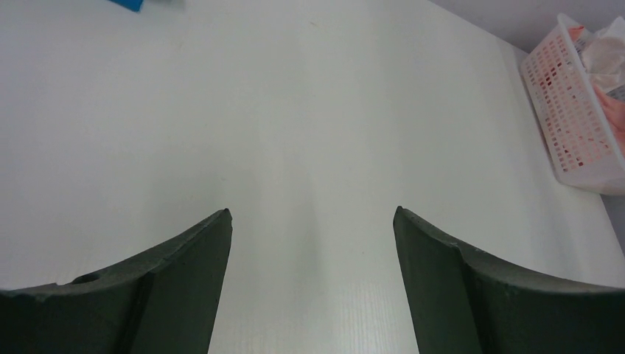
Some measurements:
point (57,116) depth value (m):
0.238
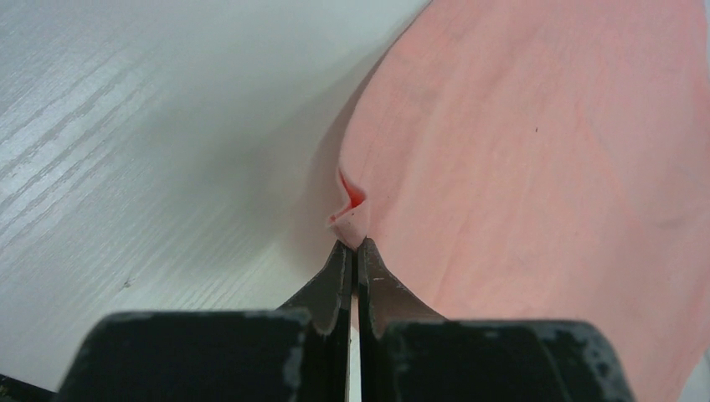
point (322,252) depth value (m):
0.195
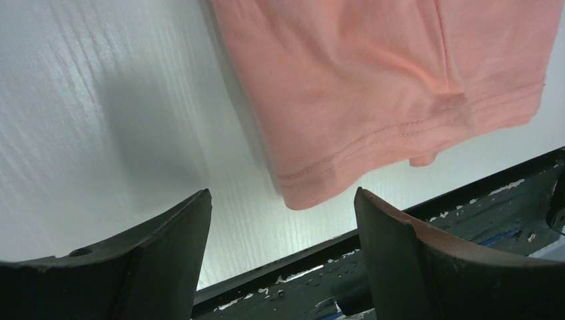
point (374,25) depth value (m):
0.149
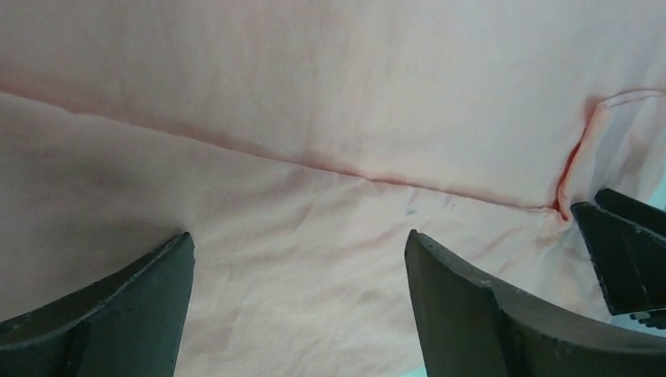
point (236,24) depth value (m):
0.134
